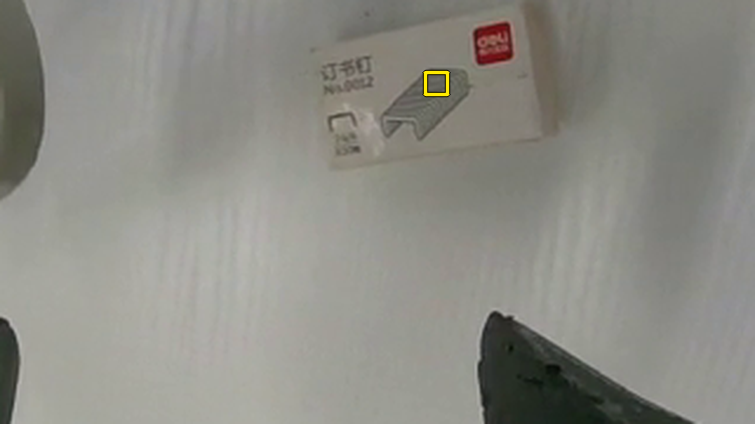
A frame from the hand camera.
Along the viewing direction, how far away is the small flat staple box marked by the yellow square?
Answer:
0.209 m.
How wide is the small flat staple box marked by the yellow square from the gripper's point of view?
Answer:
0.029 m.
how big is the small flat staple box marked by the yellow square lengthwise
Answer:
0.053 m.
